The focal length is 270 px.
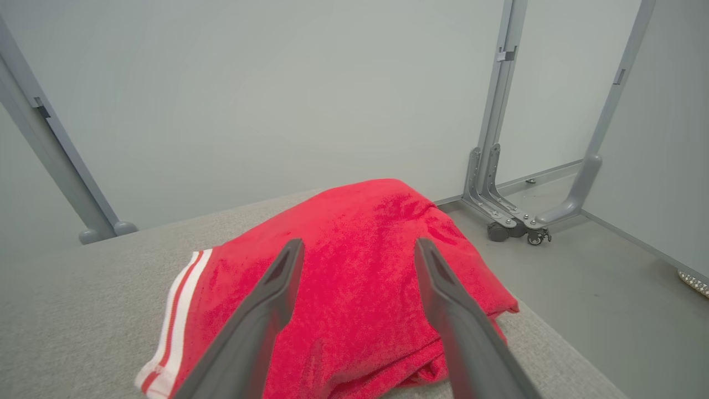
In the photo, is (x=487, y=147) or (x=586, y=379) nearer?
(x=586, y=379)

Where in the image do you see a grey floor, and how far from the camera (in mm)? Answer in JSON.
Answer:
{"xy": [581, 287], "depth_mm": 659}

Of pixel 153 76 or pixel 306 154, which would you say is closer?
pixel 153 76

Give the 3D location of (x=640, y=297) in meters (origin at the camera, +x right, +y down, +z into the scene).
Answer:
(0.690, 0.188, 0.616)

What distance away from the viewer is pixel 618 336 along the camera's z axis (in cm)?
54.7

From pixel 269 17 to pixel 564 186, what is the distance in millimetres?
1151

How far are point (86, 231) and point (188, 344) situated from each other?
0.67 metres

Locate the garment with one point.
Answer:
[388,210]

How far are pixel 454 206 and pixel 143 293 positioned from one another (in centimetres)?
93.0

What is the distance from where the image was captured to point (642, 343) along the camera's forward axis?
0.53 m

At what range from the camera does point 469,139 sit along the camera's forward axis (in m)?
0.81

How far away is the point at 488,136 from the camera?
0.80m

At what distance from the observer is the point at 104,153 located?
1.739 feet

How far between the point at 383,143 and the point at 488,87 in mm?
335

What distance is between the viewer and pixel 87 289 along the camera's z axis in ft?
0.81

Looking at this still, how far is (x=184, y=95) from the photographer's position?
52.8cm

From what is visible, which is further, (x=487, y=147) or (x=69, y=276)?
(x=487, y=147)

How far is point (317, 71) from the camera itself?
0.59 meters

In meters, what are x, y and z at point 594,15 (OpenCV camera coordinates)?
(0.682, -0.572, 0.720)

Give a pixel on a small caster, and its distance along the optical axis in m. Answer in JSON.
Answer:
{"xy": [534, 236], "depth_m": 0.790}
